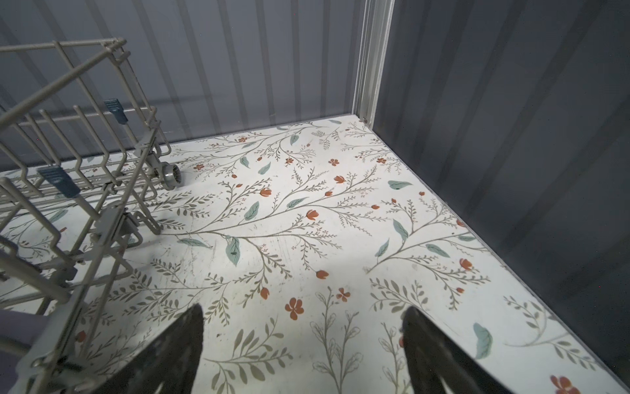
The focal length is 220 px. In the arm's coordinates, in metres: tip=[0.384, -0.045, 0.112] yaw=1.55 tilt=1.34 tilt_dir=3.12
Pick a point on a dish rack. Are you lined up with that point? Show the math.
Dish rack: at (55, 182)
Spot straight below the gripper: (303, 380)
Gap right in the image ≈ -0.155 m
Gap up in the image ≈ 0.072 m
Image right, in the arm's axes = (cos(yaw), sin(yaw)) = (cos(1.55), sin(1.55)) = (0.021, 1.000)
Image up, in the arm's axes = (-sin(yaw), cos(yaw)) = (-1.000, 0.021)
Move = gap right × image right + gap up × image up = -0.155 × (0.021, 1.000) + 0.072 × (-1.000, 0.021) = (-0.075, -0.153) m
Goal = tip + move = (0.384, -0.045) + (-0.075, -0.153) = (0.309, -0.198) m
Length of the move = √((-0.075)² + (-0.153)²) = 0.170 m
Lined up (within 0.02 m)? 0.170 ≥ 0.02, so no
